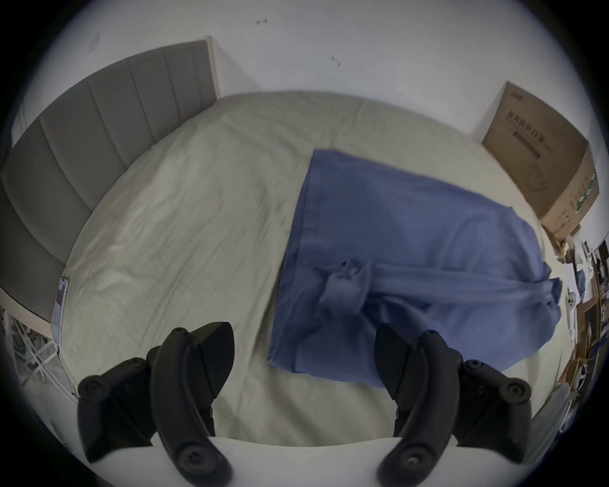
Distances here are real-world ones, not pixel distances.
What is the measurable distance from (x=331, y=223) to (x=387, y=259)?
75mm

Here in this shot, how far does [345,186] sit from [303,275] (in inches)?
5.71

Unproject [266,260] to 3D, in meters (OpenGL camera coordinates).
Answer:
(-0.039, -0.017, -0.181)

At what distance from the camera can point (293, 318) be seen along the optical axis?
0.146 meters

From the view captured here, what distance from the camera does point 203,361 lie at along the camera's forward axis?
0.061 meters

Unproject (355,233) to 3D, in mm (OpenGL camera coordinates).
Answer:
(58, 12, -201)

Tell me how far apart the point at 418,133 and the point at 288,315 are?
601 millimetres

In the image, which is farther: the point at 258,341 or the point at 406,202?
the point at 406,202

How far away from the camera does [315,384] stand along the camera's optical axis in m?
0.120

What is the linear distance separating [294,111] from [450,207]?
47.2 centimetres

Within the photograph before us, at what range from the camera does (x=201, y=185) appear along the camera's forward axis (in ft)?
0.810

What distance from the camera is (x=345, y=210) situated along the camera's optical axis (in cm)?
21.9

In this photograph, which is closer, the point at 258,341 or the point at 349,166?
the point at 258,341

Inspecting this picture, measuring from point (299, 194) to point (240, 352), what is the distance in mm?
196

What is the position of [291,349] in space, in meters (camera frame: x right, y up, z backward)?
(-0.011, -0.086, -0.132)

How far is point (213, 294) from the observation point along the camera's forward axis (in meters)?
0.160

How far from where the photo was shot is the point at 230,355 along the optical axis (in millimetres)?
89

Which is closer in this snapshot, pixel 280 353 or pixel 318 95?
pixel 280 353

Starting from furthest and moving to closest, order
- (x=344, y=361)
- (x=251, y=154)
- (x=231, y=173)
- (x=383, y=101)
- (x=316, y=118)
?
(x=383, y=101)
(x=316, y=118)
(x=251, y=154)
(x=231, y=173)
(x=344, y=361)

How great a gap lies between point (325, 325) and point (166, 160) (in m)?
0.456

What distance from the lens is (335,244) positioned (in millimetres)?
193

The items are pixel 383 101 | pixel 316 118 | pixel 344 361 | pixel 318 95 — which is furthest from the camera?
pixel 383 101

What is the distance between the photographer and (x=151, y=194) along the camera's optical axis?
0.244 metres
